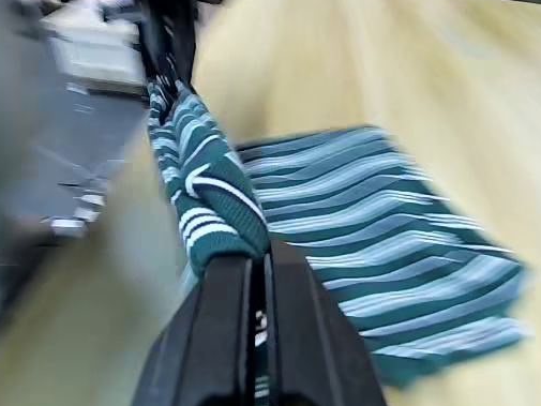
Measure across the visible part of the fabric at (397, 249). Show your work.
Actual size: about 21.3 cm
Edge pixels: (312, 135), (475, 355)
Apparent size = sqrt((475 - 312)^2 + (355 - 135)^2) = 274 px
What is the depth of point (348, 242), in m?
0.224
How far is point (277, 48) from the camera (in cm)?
46.7
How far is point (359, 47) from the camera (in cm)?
48.4
